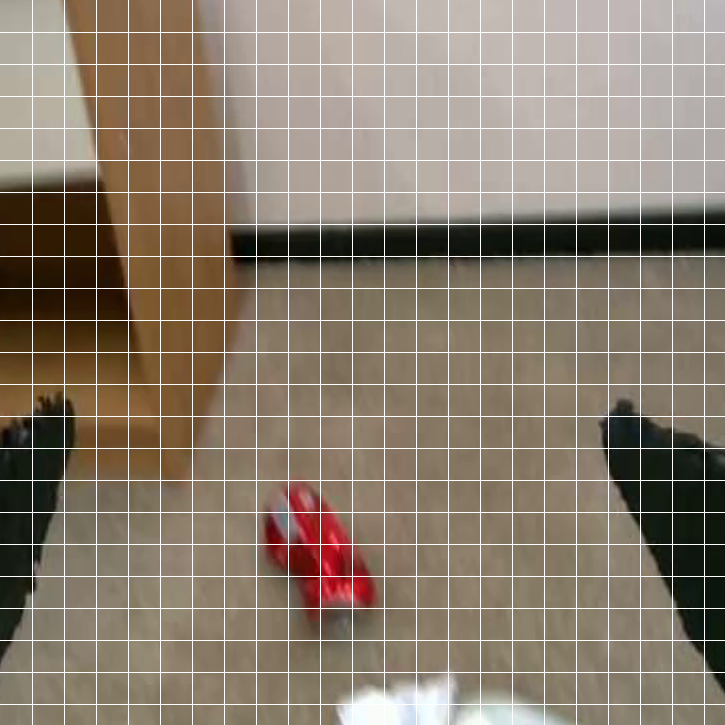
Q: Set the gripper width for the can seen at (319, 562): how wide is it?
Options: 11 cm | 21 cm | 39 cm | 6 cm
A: 6 cm
